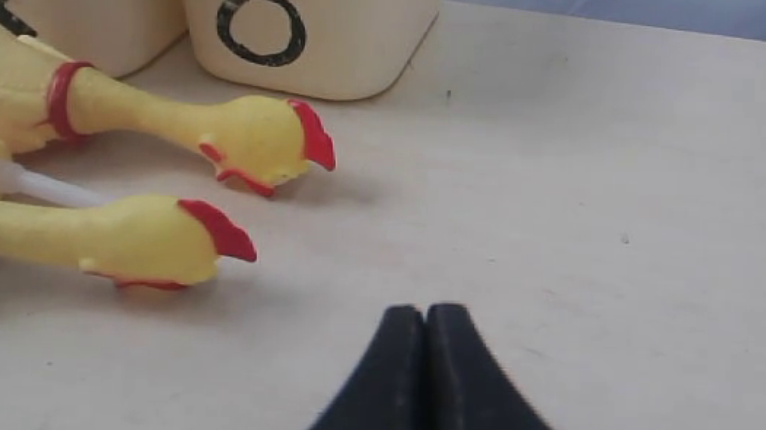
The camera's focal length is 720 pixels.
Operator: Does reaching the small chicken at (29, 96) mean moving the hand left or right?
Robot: left
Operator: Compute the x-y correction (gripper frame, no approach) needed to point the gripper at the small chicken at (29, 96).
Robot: 22.2 cm left, then 3.6 cm down
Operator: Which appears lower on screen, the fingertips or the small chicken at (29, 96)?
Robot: the fingertips
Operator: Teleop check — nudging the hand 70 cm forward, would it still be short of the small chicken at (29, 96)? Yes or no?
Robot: no
